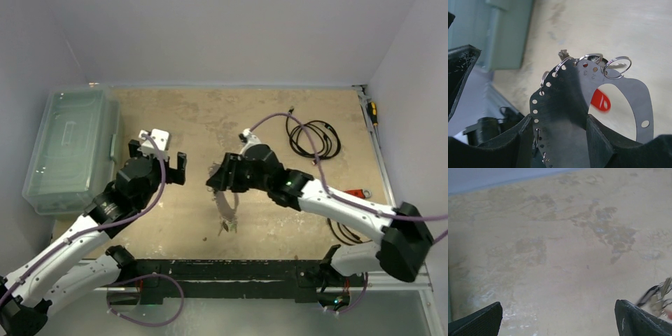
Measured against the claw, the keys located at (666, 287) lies right.
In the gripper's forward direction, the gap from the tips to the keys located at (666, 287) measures 6.3 inches.
